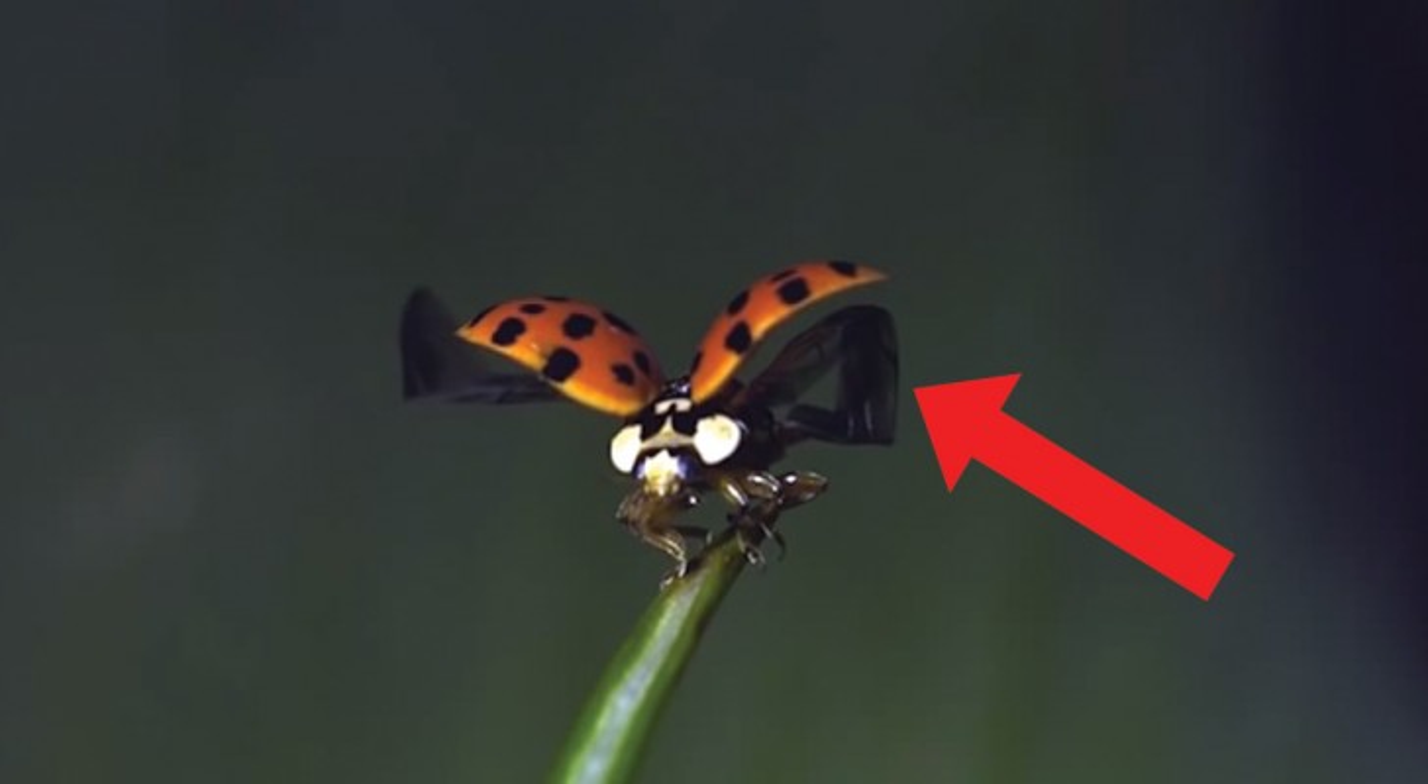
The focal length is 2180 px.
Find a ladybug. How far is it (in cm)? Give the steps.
Location: (683, 406)
Edge pixels: (405, 367), (895, 410)
Size in pixels = sqrt((895 - 405)^2 + (410 - 367)^2) = 492 px
Physical size: about 1.2 cm
Depth = focal length * physical size / size in pixels = 2180 * 1.2 / 492 = 5.3 cm
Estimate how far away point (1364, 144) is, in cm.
7.6
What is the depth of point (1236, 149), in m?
0.078
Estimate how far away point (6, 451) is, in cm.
7.6
